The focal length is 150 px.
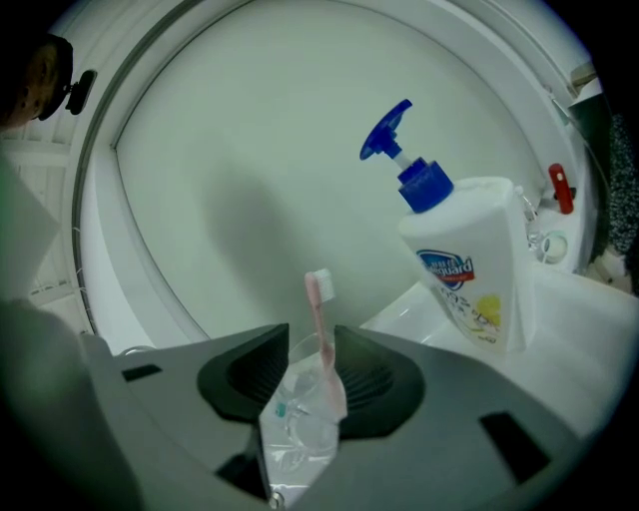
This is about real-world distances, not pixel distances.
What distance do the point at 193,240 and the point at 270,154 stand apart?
0.32m

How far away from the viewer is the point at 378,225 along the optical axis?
0.32m

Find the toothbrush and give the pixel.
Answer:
(321, 334)

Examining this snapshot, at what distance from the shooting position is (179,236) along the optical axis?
1.239ft

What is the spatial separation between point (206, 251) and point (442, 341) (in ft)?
1.73

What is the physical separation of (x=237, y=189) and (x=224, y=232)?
11.6 centimetres

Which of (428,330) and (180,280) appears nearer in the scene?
(428,330)

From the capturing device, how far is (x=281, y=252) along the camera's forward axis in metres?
0.36

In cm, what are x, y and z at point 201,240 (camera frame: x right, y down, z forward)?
(-32.0, -4.4, 37.3)

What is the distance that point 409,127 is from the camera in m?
0.26

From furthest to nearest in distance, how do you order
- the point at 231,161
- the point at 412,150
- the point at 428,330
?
the point at 231,161 > the point at 412,150 > the point at 428,330

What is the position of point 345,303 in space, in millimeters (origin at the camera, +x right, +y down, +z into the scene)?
(80, 120, 359)

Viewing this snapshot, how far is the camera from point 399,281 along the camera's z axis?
0.33 metres

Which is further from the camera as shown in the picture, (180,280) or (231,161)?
(180,280)

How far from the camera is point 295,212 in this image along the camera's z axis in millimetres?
335

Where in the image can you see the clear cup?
(298,424)

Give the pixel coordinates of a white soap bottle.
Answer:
[468,263]

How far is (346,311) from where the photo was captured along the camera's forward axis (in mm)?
362

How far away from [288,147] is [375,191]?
224 mm

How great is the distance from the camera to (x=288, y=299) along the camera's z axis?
379 millimetres
